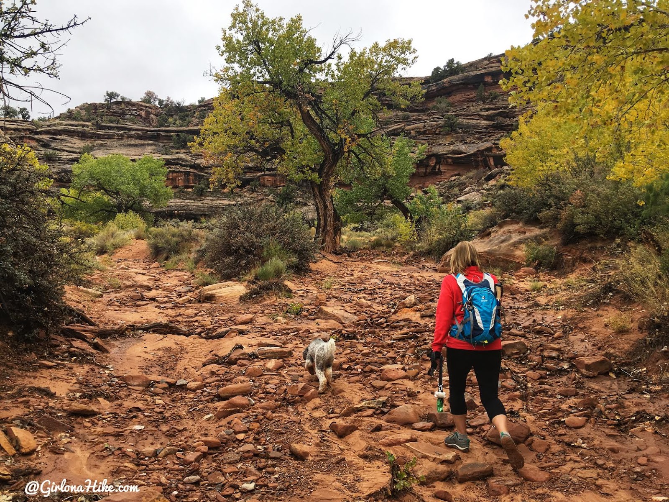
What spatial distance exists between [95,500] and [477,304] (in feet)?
10.2

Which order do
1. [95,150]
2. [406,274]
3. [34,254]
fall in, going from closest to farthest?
[34,254]
[406,274]
[95,150]

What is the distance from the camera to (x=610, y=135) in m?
6.64

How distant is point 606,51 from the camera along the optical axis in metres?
4.33

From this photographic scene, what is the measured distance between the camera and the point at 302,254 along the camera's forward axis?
11.2m

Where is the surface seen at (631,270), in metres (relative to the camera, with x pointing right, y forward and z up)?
(4.64, 6.17, -0.31)

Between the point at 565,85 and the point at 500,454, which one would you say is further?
the point at 565,85

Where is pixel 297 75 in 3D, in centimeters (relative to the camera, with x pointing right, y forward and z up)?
(-132, 1420, 630)

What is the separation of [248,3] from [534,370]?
1472cm

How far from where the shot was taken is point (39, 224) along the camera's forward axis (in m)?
5.09

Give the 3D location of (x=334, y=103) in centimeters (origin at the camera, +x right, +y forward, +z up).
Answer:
(-1, 1485, 555)

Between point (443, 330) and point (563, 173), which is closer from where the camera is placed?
point (443, 330)

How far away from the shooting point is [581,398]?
4.24 meters

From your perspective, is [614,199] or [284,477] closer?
[284,477]

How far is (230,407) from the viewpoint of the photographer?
4105 millimetres

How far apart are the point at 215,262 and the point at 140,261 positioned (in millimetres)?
4842

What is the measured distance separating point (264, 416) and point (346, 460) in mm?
1067

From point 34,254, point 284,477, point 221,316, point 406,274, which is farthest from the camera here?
point 406,274

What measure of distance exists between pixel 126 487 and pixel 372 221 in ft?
90.4

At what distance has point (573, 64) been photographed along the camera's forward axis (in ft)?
14.7

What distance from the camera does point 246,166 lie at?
2062 inches

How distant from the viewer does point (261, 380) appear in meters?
4.77

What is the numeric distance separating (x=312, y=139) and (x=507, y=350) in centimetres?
1213
